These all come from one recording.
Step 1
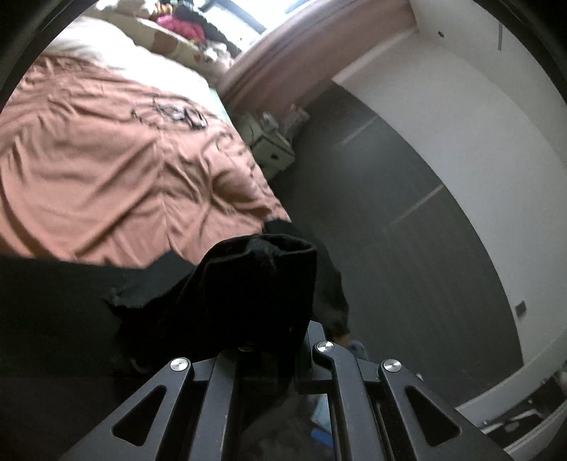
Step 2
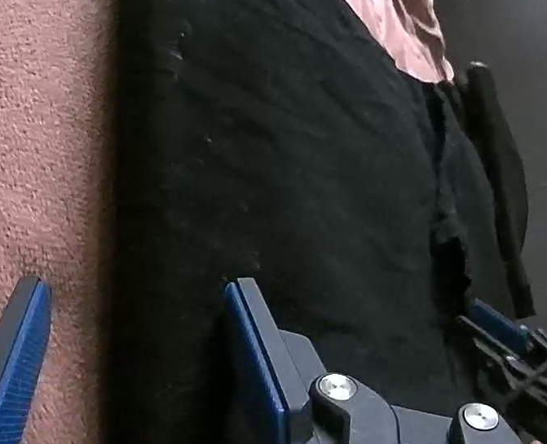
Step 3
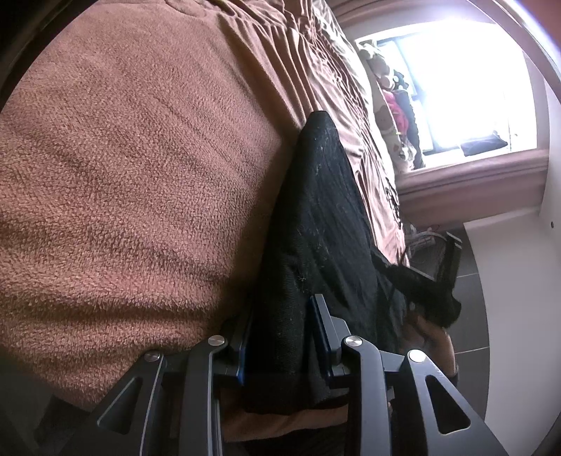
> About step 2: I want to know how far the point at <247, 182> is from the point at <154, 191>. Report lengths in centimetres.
About 3.6 centimetres apart.
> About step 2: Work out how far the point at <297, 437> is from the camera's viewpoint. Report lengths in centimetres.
Approximately 7.8 centimetres.
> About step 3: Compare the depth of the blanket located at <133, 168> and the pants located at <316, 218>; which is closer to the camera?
The blanket is in front.
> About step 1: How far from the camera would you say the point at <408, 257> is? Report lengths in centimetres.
About 112.0 centimetres.
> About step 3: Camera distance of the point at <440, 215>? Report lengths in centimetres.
About 162.3 centimetres.
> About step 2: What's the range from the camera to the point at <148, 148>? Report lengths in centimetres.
Somewhere near 12.8 centimetres.
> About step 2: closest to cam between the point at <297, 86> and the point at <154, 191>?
The point at <154, 191> is closest.
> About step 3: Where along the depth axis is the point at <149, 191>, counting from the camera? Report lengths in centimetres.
About 7.7 centimetres from the camera.
